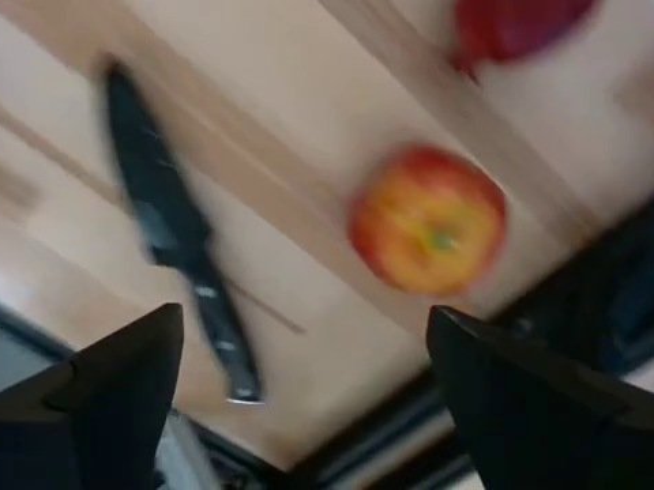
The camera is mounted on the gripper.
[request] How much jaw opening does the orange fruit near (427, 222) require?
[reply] 6 cm
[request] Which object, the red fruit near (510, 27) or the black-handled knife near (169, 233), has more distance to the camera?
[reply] the black-handled knife
